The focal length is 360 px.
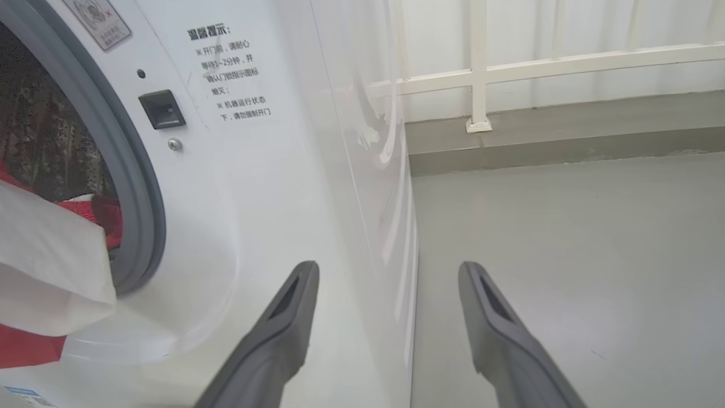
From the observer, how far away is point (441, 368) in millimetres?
524

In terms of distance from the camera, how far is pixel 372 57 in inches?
14.38

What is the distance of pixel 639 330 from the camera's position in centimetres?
50.2

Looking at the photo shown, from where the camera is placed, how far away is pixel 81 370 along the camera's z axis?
41.7cm

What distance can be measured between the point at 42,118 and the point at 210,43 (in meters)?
0.481

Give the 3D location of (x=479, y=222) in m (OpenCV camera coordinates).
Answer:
(0.265, 0.043, 0.782)

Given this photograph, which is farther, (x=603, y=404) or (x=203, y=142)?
(x=603, y=404)

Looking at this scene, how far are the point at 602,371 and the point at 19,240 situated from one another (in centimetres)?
64.0

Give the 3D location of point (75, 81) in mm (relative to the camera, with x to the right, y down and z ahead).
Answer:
(-174, -74, 217)

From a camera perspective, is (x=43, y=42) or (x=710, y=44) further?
(x=710, y=44)

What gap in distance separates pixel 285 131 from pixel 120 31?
107 mm

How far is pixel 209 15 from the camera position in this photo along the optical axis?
0.553 feet

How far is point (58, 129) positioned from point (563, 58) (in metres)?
1.070

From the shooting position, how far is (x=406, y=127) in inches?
43.54

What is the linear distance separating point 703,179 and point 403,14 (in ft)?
2.682

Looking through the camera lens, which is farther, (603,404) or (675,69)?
(675,69)

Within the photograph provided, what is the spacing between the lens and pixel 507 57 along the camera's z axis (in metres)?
0.963

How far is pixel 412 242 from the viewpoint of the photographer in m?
0.611

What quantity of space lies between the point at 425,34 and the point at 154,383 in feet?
3.132

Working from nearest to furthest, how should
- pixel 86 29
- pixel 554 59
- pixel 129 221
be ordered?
pixel 86 29, pixel 129 221, pixel 554 59

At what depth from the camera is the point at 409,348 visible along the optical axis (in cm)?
50.2

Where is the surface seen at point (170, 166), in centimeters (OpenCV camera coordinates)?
(-13.0, -2.5, 24.6)

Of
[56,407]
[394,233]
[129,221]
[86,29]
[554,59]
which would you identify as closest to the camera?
[86,29]
